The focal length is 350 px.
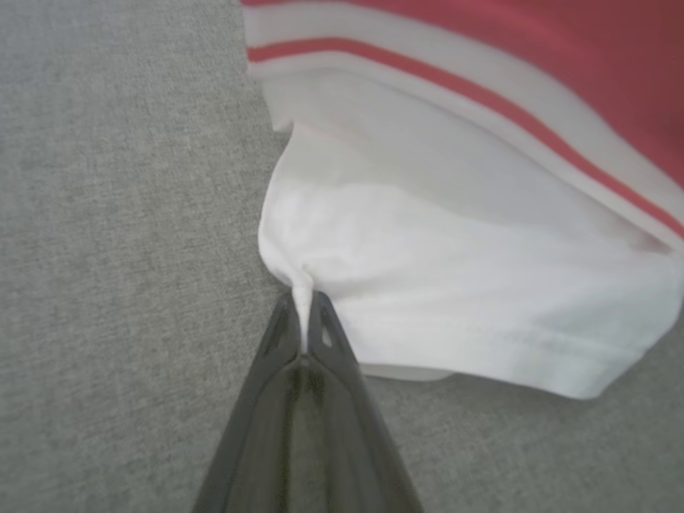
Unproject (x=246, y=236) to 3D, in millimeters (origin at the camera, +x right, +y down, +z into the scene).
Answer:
(-29, -6, 102)

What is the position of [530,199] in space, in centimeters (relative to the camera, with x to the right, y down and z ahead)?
(5.8, -1.8, 11.4)

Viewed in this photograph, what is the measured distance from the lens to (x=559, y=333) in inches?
3.85

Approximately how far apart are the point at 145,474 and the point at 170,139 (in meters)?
0.098

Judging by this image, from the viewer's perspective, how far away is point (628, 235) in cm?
11.4

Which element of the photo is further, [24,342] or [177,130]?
[177,130]

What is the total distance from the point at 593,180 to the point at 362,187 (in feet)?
0.223

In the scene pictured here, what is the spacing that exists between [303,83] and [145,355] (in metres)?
0.087

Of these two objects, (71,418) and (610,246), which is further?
(610,246)

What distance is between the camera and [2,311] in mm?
76

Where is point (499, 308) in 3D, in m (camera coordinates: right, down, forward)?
(0.043, 0.014, 0.099)

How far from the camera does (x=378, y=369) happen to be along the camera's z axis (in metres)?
0.094

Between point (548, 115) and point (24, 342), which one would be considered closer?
point (24, 342)

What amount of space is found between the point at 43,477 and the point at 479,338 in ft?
0.360

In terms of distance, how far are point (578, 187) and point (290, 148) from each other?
89 mm

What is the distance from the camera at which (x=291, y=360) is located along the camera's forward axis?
75mm

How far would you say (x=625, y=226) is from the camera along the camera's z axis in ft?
0.378

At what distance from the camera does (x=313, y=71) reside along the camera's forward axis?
0.099 metres

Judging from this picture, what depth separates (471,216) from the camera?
115 millimetres

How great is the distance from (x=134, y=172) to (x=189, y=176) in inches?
0.67

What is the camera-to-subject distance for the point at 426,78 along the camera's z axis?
0.097 meters
